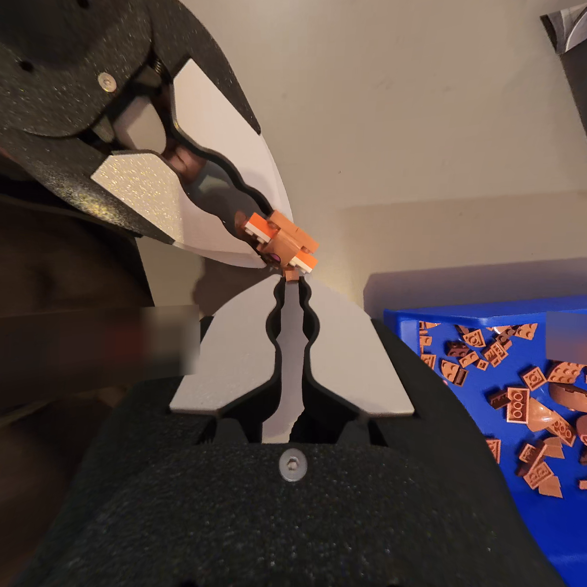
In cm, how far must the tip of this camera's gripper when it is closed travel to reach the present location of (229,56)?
19.1

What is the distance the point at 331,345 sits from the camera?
8.4 centimetres

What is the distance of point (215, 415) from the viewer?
63mm

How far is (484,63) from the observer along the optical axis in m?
0.199

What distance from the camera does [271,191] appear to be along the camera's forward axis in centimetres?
14.1

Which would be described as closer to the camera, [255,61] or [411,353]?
[411,353]

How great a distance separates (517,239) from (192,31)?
27.1 centimetres

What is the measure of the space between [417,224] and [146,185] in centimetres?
19.9

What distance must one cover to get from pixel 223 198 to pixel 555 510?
0.398m

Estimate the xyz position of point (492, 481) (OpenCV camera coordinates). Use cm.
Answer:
(4.2, 3.9, 5.2)

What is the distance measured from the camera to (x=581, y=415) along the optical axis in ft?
0.751

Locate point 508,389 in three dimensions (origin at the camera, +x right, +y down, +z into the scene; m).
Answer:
(0.191, 0.085, 0.219)

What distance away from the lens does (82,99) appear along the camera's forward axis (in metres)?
0.095

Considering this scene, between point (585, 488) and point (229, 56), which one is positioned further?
point (585, 488)

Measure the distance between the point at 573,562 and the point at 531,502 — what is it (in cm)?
4.5

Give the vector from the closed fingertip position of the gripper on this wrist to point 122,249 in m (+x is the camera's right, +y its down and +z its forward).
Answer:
(-0.154, -0.031, 0.078)

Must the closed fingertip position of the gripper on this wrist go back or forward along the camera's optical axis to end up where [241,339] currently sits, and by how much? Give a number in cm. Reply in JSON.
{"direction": "back", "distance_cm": 5.9}

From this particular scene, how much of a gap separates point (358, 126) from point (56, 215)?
25.3 centimetres

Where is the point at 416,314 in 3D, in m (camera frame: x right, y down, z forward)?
(0.075, 0.013, 0.149)

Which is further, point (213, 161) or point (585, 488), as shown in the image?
point (585, 488)

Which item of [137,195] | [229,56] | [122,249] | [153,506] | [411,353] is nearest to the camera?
[153,506]

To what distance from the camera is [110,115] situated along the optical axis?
10.7 cm

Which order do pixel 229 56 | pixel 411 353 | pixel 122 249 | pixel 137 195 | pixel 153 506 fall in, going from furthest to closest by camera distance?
pixel 122 249 → pixel 229 56 → pixel 137 195 → pixel 411 353 → pixel 153 506

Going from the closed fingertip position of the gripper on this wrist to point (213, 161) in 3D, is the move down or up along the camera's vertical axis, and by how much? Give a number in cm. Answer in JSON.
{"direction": "up", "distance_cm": 6.3}

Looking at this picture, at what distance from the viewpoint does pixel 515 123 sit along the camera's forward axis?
20.5 cm

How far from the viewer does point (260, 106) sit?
198 millimetres

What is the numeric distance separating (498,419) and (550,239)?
0.548 ft
